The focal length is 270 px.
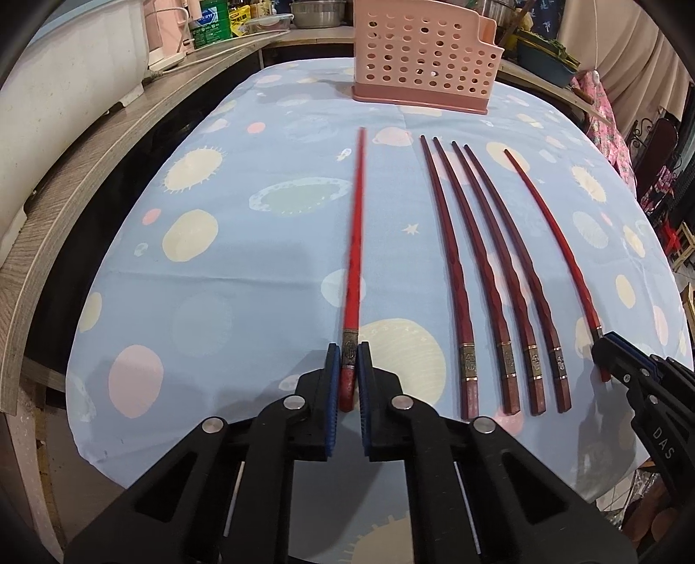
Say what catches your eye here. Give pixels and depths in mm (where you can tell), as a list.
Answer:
- pink perforated utensil holder [423, 60]: 219 mm
- red chopstick [354, 242]: 161 mm
- wooden counter [87, 165]

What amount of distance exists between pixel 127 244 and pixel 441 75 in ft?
1.211

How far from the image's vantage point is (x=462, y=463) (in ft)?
0.202

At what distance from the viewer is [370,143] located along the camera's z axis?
0.715 feet

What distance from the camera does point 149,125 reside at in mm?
176

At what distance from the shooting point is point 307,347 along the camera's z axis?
0.130 meters

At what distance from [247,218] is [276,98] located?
22.6cm

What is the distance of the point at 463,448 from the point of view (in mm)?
62

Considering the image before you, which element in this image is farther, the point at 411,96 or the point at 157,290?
the point at 411,96

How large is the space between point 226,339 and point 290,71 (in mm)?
455

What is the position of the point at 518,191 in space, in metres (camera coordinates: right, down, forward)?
(0.152, -0.080, 0.193)

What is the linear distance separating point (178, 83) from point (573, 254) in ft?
1.522

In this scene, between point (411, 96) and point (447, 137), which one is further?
point (411, 96)

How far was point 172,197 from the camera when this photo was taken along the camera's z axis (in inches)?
7.42

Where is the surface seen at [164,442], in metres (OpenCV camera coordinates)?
(-0.098, 0.086, 0.098)

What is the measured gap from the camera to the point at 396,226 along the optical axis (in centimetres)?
16.8

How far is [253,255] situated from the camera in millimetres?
157

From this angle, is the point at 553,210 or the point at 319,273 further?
the point at 553,210
